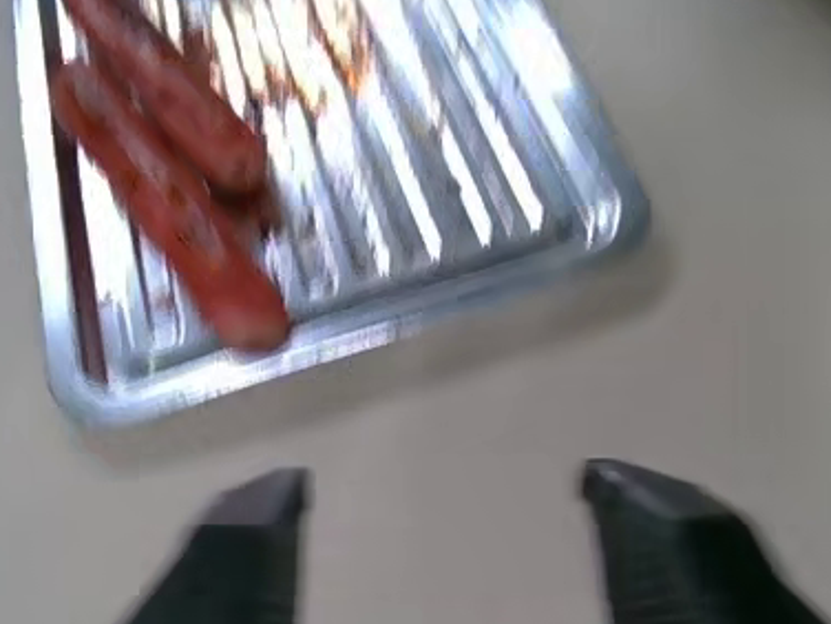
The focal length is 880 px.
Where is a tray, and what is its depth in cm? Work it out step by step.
Pixel: (449, 173)
Opposite edges: (27, 159), (597, 106)
Apparent span = √((597 − 27)² + (159 − 106)²) = 572 px
True span ≈ 15.7 cm
Depth = focal length × true span / apparent span = 880 × 15.7 / 572 = 24.2 cm
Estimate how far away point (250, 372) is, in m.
0.208
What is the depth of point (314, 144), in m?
0.243
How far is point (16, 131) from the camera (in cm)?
25.1
